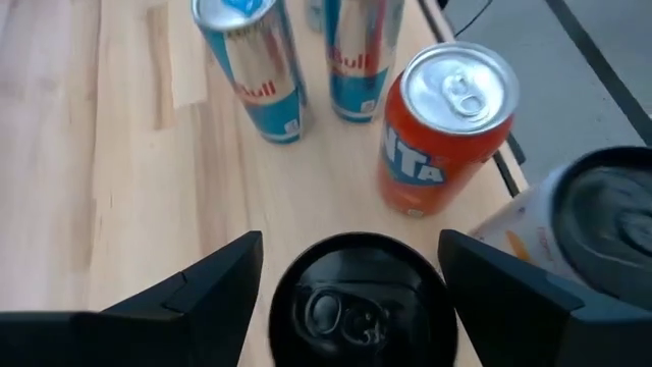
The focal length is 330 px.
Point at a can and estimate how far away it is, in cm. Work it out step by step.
Position in the image: (453, 92)
Edges: (391, 86), (483, 162)
Apparent span = sqrt((483 - 391)**2 + (162 - 86)**2) = 119 px
Physical span ~ 6.1 cm
Depth = focal length * physical span / apparent span = 330 * 6.1 / 119 = 16.9 cm
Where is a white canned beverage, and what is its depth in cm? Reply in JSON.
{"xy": [574, 225], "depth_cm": 10.3}
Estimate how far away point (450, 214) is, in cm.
26.3
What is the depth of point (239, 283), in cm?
8.4
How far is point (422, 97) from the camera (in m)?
0.162
